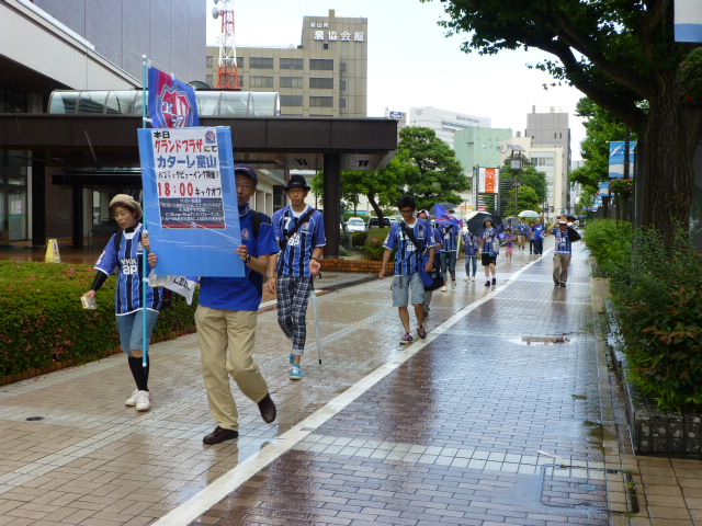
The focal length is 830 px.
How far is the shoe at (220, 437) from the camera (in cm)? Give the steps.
Edges: (202, 441), (237, 430)
Real size parallel to the image plane ≈ 22.9 cm
Apparent size = √((237 - 202)² + (441 - 430)²) = 37 px
Distance from the camera = focal length × real size / apparent size = 830 × 22.9 / 37 = 513.7 cm
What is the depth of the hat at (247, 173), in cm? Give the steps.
Edges: (234, 166), (257, 180)
Real size parallel to the image plane ≈ 16.7 cm
Apparent size = √((257 - 234)² + (180 - 166)²) = 27 px
Distance from the camera = focal length × real size / apparent size = 830 × 16.7 / 27 = 513.4 cm
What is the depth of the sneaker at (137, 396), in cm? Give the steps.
Edges: (125, 401), (150, 401)
Real size parallel to the image plane ≈ 18.8 cm
Apparent size = 150 - 125 = 25 px
Distance from the camera = focal length × real size / apparent size = 830 × 18.8 / 25 = 624.2 cm
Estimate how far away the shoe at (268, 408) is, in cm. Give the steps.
Edges: (262, 398), (273, 421)
Real size parallel to the image plane ≈ 17.1 cm
Apparent size = √((273 - 262)² + (421 - 398)²) = 25 px
Distance from the camera = focal length × real size / apparent size = 830 × 17.1 / 25 = 567.7 cm
